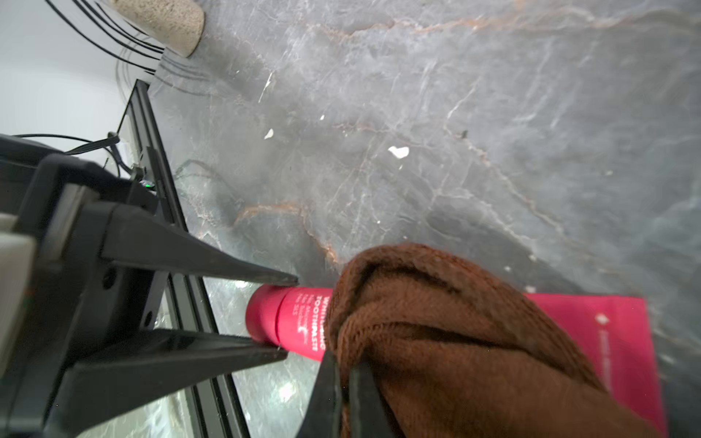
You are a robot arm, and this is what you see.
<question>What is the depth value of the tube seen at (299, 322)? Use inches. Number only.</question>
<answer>4</answer>
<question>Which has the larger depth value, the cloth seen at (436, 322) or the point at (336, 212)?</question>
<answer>point at (336, 212)</answer>
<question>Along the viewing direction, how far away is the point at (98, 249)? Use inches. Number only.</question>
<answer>3</answer>
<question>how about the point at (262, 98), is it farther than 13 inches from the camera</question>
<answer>No.</answer>
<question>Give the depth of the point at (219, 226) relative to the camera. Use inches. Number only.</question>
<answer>9</answer>
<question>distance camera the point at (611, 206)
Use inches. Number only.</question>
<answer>3</answer>
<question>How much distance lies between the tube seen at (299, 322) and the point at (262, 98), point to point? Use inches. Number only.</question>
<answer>7</answer>
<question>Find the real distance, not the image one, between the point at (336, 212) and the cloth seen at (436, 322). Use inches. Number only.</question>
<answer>3</answer>
